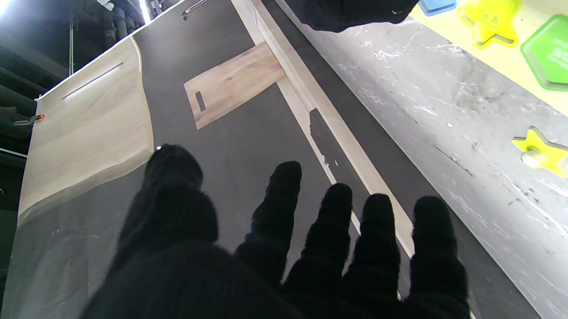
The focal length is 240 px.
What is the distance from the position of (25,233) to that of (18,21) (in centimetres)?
256.6

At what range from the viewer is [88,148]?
2.542 feet

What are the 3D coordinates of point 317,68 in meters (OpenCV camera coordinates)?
(0.079, -0.226, 0.619)

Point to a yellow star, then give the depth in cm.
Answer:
[538,152], 18.4 cm

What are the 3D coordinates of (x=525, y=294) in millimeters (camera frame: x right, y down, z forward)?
(315, 183, 312)

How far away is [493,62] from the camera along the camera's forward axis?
0.176 m

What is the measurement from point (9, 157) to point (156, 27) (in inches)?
74.87

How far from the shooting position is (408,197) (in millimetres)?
465

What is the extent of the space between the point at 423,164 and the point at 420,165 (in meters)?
0.010

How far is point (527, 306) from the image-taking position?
12.93 inches

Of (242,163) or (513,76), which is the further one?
(242,163)

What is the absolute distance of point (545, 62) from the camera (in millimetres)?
145

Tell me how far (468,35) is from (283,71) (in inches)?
21.59

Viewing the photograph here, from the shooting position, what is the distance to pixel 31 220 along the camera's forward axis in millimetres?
721

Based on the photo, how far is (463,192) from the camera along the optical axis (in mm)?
317

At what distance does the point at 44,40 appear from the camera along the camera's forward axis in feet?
7.434

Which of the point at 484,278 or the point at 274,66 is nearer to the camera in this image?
the point at 484,278

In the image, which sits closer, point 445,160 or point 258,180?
point 445,160
